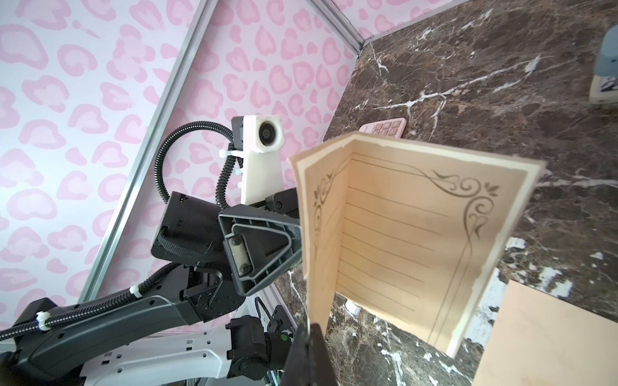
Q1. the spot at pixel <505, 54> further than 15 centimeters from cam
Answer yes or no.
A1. Yes

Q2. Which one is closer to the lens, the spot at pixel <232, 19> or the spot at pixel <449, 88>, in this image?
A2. spot at pixel <449, 88>

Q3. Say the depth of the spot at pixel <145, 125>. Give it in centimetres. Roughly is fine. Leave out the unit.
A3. 52

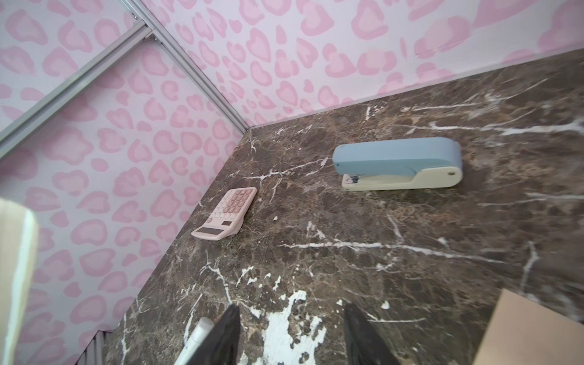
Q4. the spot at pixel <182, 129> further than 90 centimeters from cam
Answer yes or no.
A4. No

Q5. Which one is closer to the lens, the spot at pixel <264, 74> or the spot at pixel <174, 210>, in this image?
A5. spot at pixel <264, 74>

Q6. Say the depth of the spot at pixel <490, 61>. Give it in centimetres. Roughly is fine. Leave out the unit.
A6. 32

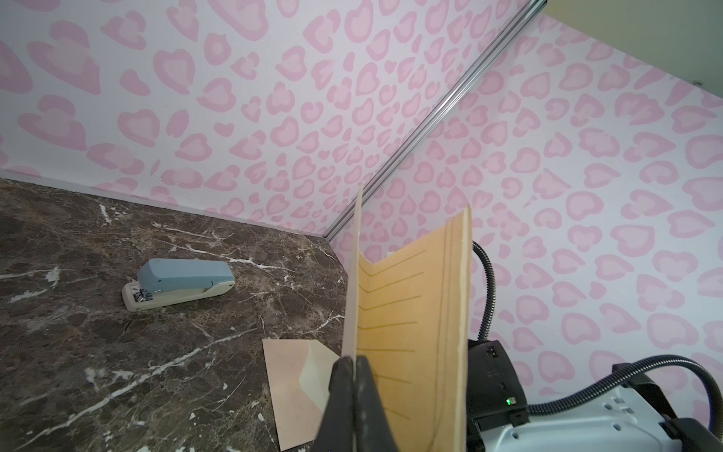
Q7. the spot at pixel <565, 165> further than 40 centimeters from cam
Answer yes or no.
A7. Yes

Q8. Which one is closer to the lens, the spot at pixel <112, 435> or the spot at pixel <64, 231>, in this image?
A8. spot at pixel <112, 435>

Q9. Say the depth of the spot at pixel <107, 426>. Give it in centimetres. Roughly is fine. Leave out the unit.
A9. 26

